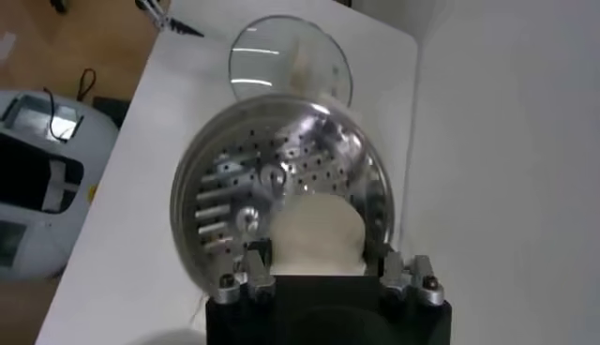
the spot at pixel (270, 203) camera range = 18.0 inches
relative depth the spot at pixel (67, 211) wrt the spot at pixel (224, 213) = 19.1 inches
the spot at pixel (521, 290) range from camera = 15.3 inches
